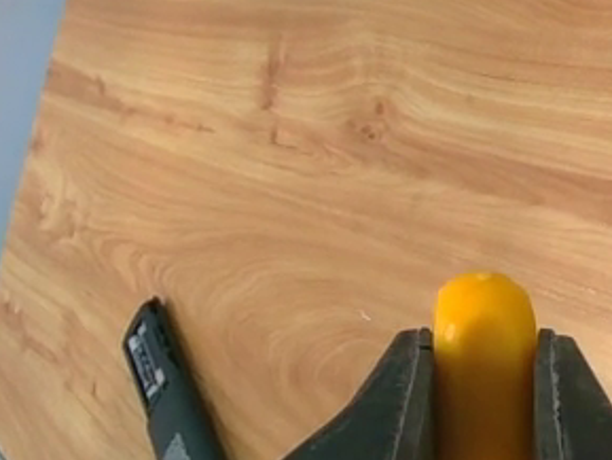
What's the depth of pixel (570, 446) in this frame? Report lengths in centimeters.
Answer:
9.1 centimeters
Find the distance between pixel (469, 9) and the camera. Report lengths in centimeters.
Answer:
34.3 centimeters
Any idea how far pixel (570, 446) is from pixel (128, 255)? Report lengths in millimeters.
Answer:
478 millimeters
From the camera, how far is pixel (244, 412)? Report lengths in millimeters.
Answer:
423 millimeters
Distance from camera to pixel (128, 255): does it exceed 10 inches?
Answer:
yes
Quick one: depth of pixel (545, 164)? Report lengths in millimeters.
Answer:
297 millimeters
